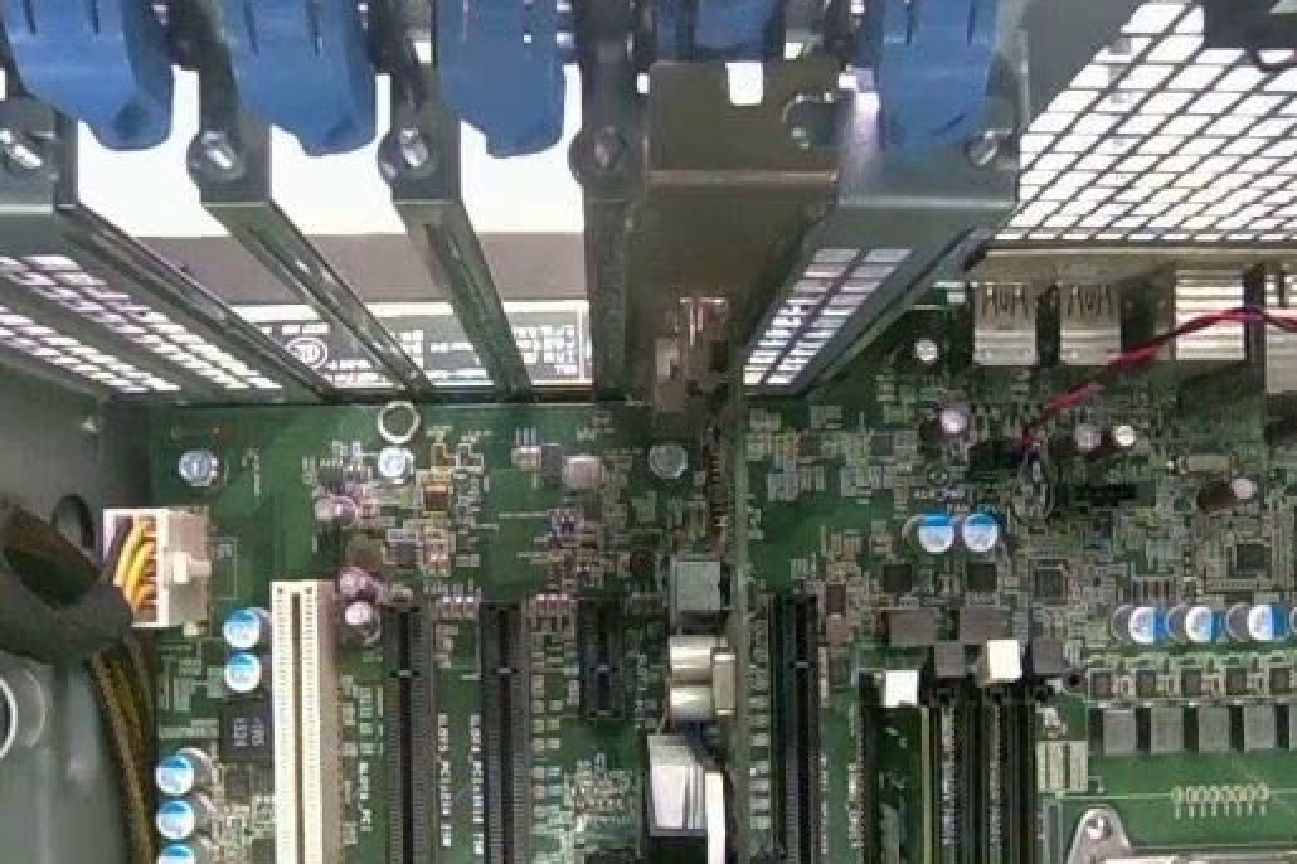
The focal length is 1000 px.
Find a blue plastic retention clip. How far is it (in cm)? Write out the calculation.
Position in the image: (507, 49)
Opposite edges: (438, 62), (556, 55)
Span in the image = √((556 − 438)² + (62 − 55)²) = 118 px
Actual span ≈ 1.1 cm
Depth = focal length × actual span ÷ span in the image = 1000 × 1.1 ÷ 118 = 9.3 cm
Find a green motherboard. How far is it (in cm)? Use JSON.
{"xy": [522, 618], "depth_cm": 21.3}
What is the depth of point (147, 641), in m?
0.208
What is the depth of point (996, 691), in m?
0.208
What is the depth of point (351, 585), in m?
0.207
